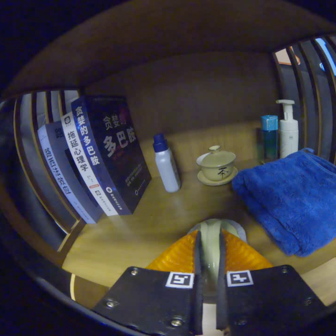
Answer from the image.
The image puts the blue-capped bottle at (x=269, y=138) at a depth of 26.5 cm.
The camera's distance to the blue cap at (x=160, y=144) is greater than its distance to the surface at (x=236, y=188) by 7.8 cm.
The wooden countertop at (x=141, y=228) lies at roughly 24.4 cm from the camera.
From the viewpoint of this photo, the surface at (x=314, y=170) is 15.0 cm away.
